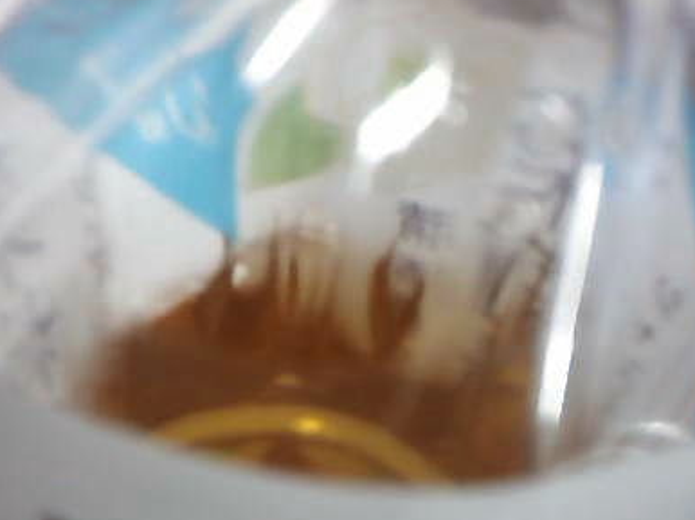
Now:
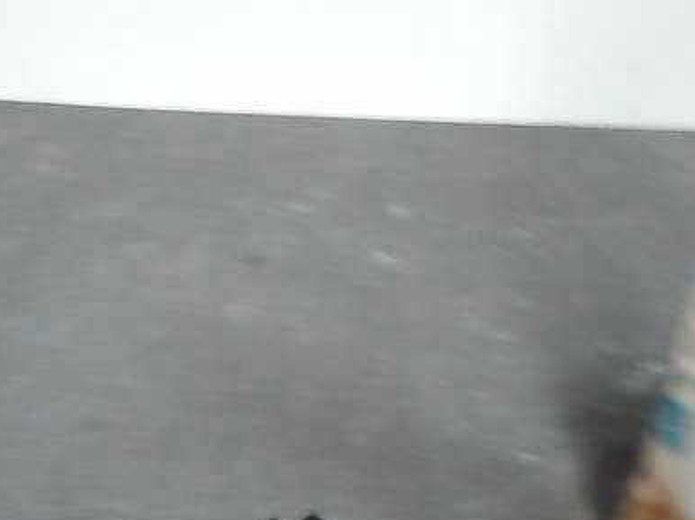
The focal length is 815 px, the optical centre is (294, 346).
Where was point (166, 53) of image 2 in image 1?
out of view
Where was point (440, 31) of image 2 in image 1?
out of view
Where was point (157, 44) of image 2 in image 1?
out of view
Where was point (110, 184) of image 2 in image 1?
out of view
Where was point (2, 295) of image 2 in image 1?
out of view
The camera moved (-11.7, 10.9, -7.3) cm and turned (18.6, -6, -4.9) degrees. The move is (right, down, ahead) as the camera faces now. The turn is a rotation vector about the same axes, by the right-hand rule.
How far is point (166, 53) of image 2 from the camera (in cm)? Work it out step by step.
In image 1: out of view, so can't triangulate
Depth by eye: about 65.6 cm
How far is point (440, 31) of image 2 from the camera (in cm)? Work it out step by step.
In image 1: out of view, so can't triangulate
Depth by eye: about 65.4 cm
